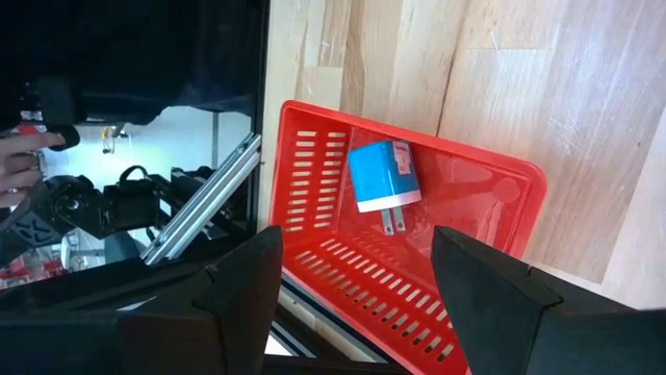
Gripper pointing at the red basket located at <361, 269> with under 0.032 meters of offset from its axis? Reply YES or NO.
NO

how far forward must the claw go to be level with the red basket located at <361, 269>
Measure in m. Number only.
0.102

